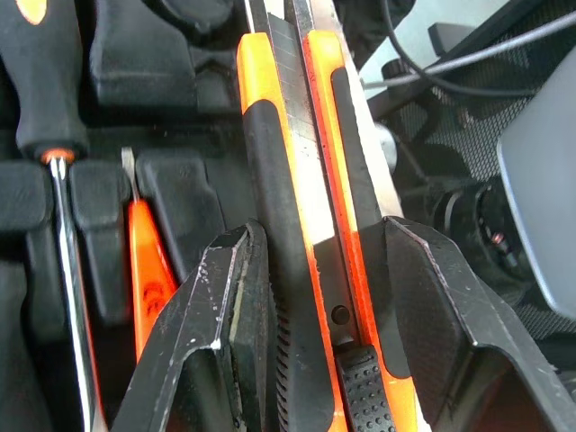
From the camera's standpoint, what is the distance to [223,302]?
6.5 centimetres

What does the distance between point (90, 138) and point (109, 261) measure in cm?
4.6

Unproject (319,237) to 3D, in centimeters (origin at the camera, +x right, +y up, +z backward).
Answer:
(0.9, -0.6, -10.8)

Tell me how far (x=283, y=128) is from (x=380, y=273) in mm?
54

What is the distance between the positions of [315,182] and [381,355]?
55 millimetres

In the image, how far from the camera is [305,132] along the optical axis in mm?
115

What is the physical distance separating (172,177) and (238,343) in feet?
0.23

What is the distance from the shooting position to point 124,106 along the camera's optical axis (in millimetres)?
122

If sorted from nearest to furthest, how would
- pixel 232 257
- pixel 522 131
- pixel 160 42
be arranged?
pixel 232 257, pixel 160 42, pixel 522 131

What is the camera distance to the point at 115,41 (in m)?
0.12

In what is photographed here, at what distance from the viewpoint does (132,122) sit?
12.7 centimetres

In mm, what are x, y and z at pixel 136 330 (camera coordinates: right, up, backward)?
(-43, -32, -101)

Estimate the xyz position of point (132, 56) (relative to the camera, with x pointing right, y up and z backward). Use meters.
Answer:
(-0.054, 0.056, -0.123)

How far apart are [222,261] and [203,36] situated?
0.11 metres

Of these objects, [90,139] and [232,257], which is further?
[90,139]

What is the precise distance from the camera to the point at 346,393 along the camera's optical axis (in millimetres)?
96

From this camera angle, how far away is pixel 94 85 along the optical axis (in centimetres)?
11.7

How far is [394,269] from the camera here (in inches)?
3.83

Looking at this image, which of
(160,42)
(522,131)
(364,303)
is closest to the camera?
(364,303)

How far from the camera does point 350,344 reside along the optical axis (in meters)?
0.10

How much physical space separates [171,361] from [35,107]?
0.298ft

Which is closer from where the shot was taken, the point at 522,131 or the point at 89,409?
the point at 89,409
